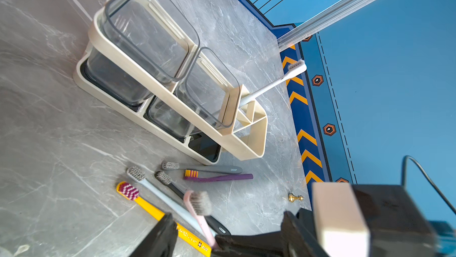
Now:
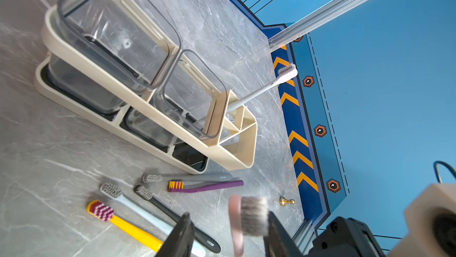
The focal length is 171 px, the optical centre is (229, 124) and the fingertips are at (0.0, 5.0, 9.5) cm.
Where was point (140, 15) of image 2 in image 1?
[165, 17]
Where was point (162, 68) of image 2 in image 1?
[183, 64]
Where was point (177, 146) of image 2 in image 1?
[192, 137]
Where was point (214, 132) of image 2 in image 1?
[228, 122]
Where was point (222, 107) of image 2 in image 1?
[236, 100]
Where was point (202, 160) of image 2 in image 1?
[214, 153]
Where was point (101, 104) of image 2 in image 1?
[127, 97]
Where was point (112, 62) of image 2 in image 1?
[143, 56]
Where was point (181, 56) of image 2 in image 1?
[200, 53]
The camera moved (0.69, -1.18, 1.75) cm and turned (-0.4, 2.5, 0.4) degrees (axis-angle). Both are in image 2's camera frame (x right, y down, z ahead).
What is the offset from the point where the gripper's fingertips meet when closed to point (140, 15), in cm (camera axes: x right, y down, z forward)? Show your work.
Match in image 1: (165, 17)
Lens distortion: small
Without the rotation = (165, 17) rotated by (0.4, -2.5, -0.4) degrees = (155, 14)
Shift in x = 155 - 140 = 15 px
Pixels from centre = 155 - 229 = -74 px
Depth = (focal length × move right - pixels from centre × move ahead) / shift = (171 × 0.69 - (-74) × 1.75) / 15 = (117.99 - (-129.5)) / 15 = 247.49 / 15 = 16.5 cm
Right of the camera ≈ -8.6 cm
Down from the camera ≈ -9.9 cm
Offset = (right, down, depth) - fingertips = (-8.6, -9.9, 16.5) - (0.0, 5.0, 9.5) = (-8.6, -14.9, 7.0) cm
Between the fingers? no
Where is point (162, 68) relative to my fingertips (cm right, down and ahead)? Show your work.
Match in image 1: (183, 64)
Lens distortion: small
Without the rotation = (183, 64) rotated by (0.4, -2.5, -0.4) degrees = (174, 62)
Shift in x = 174 - 162 = 12 px
Pixels from centre = 174 - 229 = -55 px
Depth = (focal length × move right - pixels from centre × move ahead) / shift = (171 × 0.69 - (-55) × 1.75) / 12 = (117.99 - (-96.25)) / 12 = 214.24 / 12 = 17.9 cm
Right of the camera ≈ -7.0 cm
Down from the camera ≈ -5.4 cm
Offset = (right, down, depth) - fingertips = (-7.0, -5.4, 17.9) - (0.0, 5.0, 9.5) = (-7.0, -10.4, 8.4) cm
Between the fingers? no
